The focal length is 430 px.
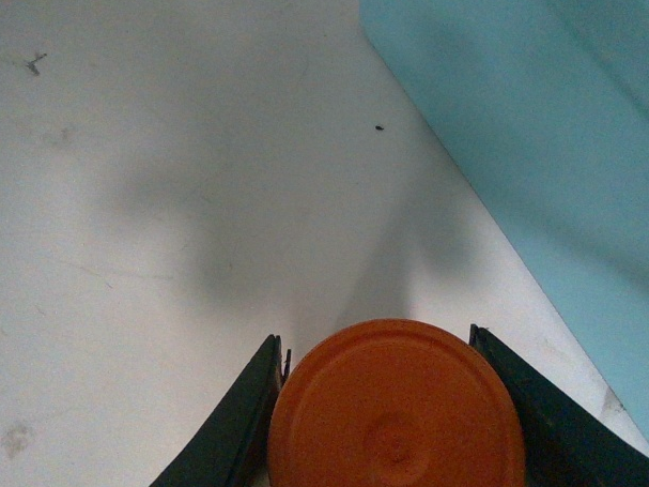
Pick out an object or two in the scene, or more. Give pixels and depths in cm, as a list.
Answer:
- box wall (538, 125): 12.1 cm

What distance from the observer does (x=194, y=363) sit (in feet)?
0.514

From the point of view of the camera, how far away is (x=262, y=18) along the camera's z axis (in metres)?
0.208

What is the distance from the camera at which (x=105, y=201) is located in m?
0.175

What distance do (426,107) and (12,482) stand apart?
207mm

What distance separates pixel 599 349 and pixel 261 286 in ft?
0.418

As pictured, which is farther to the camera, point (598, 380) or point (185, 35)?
point (185, 35)

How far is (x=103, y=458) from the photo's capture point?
145 millimetres

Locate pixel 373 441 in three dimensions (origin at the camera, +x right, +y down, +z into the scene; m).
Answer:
(0.009, 0.035, 0.075)

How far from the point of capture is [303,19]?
0.688ft

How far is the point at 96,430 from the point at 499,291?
0.160m

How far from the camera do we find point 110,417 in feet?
0.490

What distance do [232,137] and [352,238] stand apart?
6.9cm

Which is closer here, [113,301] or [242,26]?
[113,301]

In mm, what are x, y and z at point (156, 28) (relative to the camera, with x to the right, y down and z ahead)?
(-81, -103, 204)

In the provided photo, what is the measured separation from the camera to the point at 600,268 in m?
0.129

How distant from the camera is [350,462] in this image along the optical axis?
0.073 meters

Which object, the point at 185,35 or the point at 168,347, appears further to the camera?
the point at 185,35
